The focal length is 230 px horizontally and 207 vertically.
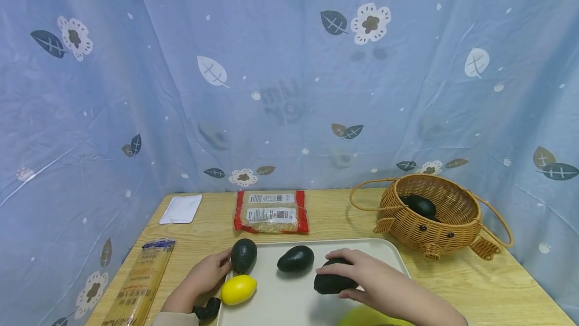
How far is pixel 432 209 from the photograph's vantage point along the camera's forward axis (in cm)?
63.7

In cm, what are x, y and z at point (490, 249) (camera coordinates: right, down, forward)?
(44.5, 21.2, 49.6)

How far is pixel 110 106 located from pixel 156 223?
0.379 metres

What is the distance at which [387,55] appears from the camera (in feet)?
1.645

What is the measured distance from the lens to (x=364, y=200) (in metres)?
0.725

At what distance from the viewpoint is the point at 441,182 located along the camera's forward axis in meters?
0.644

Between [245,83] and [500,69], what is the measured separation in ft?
2.041

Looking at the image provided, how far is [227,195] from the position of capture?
792 mm

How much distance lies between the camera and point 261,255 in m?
0.579

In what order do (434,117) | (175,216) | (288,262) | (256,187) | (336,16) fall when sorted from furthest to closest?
(256,187) → (175,216) → (434,117) → (288,262) → (336,16)

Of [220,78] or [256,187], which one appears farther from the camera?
[256,187]

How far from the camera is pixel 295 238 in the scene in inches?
25.20

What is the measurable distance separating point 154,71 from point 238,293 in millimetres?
570

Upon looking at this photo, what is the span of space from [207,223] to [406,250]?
55.9 centimetres

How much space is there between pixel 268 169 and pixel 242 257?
0.985 ft

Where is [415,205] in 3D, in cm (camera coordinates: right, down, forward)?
(37.1, 13.8, 66.3)

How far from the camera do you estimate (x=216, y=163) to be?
710 millimetres

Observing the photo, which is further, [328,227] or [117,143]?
[328,227]

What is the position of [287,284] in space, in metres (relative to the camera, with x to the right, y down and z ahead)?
(-0.004, 0.306, 0.521)

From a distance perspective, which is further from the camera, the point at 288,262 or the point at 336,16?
the point at 288,262

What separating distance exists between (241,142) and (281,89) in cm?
20.7

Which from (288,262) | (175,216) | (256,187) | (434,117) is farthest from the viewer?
(256,187)

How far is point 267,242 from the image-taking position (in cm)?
61.9
